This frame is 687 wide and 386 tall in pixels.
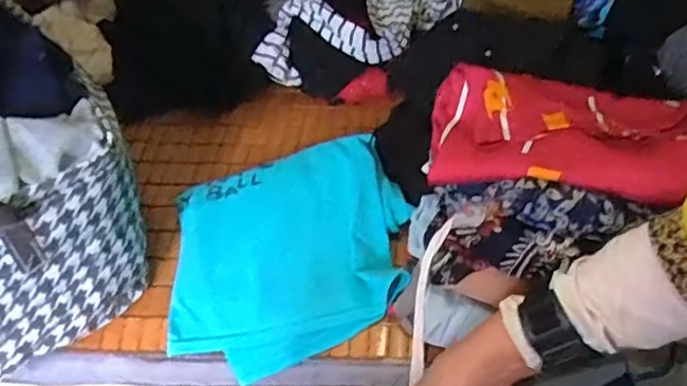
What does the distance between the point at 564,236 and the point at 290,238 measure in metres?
0.296

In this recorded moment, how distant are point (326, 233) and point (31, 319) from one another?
28.0cm

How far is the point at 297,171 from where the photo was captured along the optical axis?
0.740 m

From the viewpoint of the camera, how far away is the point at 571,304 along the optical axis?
457mm

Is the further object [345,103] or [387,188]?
[345,103]

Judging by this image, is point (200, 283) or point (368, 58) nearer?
point (200, 283)

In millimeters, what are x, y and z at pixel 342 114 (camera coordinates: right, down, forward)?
(1, -105, 880)

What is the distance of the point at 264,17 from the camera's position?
94.0 cm

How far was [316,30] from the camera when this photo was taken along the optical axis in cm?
86.8

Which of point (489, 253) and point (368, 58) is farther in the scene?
point (368, 58)

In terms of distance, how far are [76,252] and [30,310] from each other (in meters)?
0.063

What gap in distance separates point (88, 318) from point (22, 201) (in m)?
0.162

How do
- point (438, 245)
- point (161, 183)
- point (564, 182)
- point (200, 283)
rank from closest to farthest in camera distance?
1. point (564, 182)
2. point (438, 245)
3. point (200, 283)
4. point (161, 183)

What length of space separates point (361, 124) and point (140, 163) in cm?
27.8

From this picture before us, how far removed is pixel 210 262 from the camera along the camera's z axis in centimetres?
70.7

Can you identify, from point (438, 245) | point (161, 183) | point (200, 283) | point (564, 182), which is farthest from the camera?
point (161, 183)

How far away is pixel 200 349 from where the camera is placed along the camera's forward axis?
67.7 cm

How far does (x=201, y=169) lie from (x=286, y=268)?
210 mm

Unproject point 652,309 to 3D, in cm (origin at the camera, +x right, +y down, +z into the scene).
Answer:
(21.1, 8.0, 42.9)

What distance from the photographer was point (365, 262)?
68.8 cm

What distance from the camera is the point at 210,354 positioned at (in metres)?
0.692

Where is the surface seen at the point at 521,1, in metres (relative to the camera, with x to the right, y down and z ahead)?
(0.234, -0.252, 0.837)

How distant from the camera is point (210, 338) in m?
0.675
